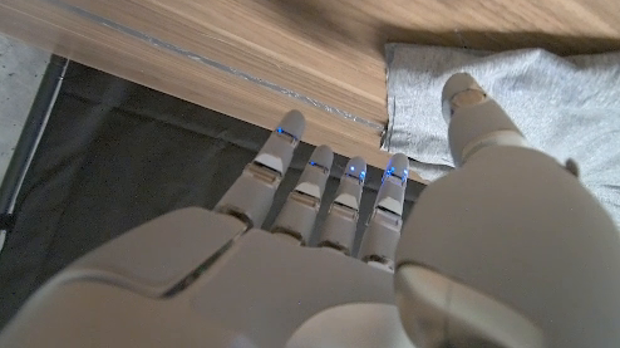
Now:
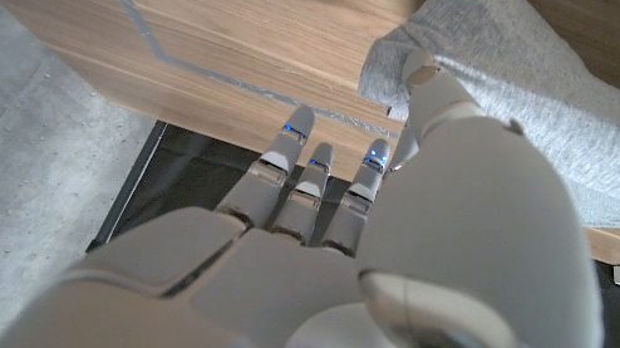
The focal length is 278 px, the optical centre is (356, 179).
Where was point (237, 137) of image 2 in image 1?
[169, 88]
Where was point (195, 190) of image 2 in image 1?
[125, 149]
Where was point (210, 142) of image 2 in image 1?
[134, 89]
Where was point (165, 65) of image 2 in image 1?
out of view
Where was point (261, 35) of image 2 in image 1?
out of view
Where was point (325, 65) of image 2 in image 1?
[266, 42]
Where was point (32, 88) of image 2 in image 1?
out of view
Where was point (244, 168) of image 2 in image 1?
[182, 125]
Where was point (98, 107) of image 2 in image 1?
out of view
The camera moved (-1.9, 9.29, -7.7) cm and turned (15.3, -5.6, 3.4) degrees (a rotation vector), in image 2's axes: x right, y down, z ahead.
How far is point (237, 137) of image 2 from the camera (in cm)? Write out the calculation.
Match in image 1: (169, 88)
Lens distortion: small, but non-square pixels can throw off triangulation
Depth ≈ 60.0 cm
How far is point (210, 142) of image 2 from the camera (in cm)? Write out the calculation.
Match in image 1: (134, 89)
Lens distortion: small, but non-square pixels can throw off triangulation
Depth ≈ 64.2 cm
